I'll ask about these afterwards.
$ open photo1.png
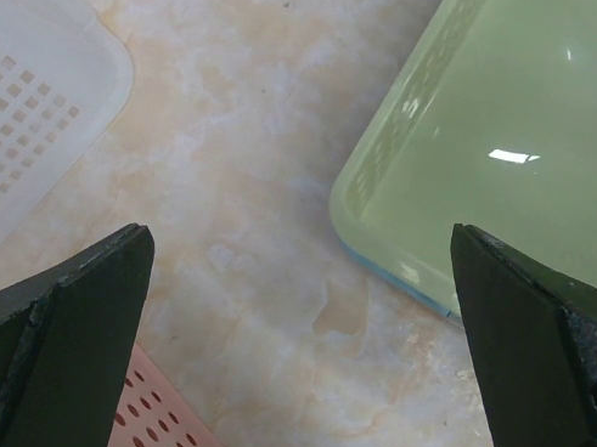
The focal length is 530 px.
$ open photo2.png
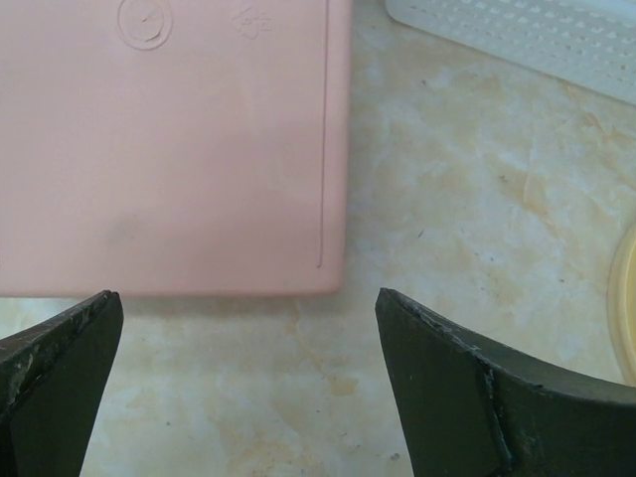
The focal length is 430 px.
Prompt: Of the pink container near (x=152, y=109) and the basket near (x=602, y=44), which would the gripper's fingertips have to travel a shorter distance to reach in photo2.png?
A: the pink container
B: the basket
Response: A

